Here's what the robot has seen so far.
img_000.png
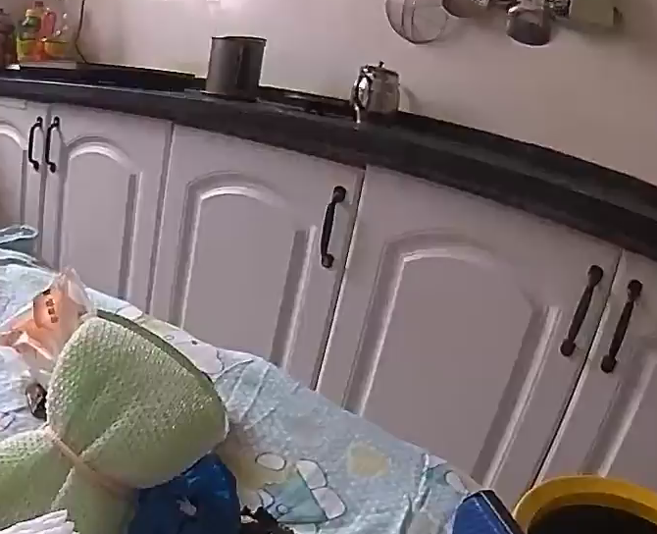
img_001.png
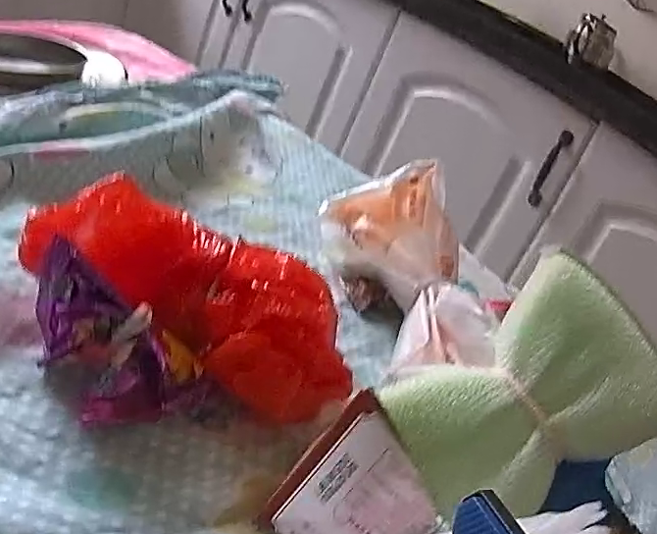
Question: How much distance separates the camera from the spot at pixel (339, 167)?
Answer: 50.4 centimeters

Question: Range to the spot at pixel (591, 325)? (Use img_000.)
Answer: 76.5 centimeters

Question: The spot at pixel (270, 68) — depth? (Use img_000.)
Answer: 160.5 centimeters

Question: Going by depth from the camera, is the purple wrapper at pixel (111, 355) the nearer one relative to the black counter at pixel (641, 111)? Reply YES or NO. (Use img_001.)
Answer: YES

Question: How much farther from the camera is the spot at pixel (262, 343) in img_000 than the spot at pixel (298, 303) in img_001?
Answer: 82.2 centimeters

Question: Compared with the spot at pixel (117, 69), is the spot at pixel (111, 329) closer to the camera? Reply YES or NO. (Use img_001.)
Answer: YES

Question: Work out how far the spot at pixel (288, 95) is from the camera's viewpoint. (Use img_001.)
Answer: 120.0 centimeters

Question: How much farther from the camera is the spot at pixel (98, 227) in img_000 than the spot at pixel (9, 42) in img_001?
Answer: 74.8 centimeters

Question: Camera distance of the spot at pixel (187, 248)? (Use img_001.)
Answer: 22.8 centimeters

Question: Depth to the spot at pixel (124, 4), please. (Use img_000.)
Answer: 183.3 centimeters

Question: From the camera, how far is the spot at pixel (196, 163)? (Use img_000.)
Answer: 106.3 centimeters

